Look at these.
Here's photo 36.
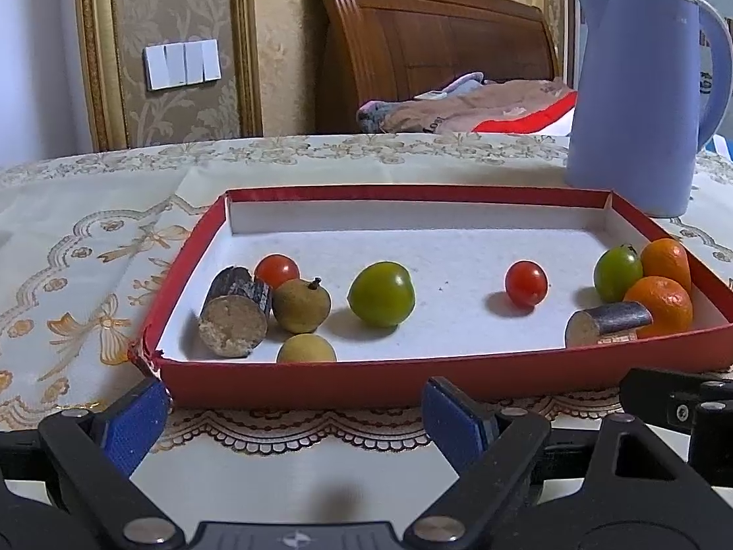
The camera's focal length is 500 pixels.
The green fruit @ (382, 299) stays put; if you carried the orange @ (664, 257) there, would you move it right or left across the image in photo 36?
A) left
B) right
A) left

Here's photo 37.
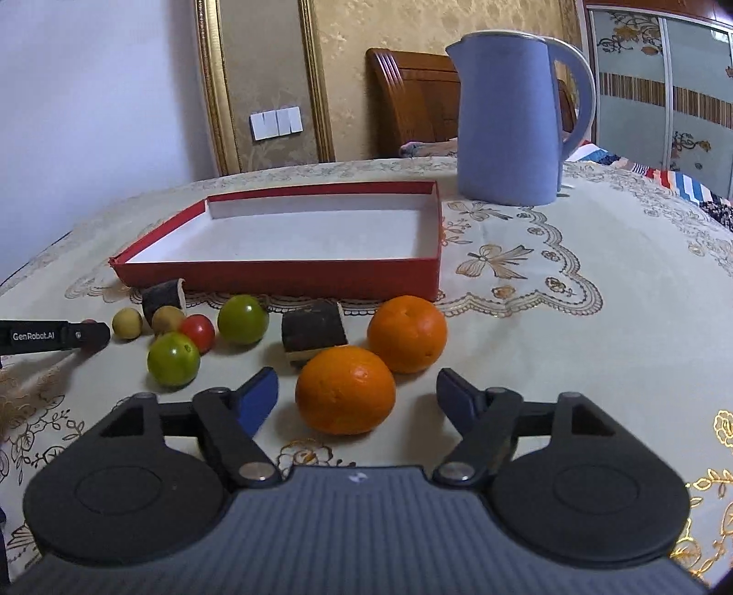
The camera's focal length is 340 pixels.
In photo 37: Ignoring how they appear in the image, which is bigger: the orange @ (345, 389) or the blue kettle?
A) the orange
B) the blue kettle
B) the blue kettle

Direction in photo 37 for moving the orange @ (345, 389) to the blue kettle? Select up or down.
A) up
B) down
A) up

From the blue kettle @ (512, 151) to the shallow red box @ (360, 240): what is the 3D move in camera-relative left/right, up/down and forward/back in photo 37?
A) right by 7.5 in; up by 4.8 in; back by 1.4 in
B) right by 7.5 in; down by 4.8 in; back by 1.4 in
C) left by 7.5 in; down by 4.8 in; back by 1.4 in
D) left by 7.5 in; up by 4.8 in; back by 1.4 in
C) left by 7.5 in; down by 4.8 in; back by 1.4 in

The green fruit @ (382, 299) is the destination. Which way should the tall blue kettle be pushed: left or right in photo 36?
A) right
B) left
B) left

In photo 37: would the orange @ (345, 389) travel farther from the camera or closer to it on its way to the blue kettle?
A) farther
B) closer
A) farther

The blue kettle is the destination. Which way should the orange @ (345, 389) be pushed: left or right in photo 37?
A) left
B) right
B) right

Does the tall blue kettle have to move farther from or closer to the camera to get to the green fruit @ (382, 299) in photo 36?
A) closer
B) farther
A) closer

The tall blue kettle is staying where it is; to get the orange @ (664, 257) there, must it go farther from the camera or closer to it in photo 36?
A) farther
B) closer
A) farther

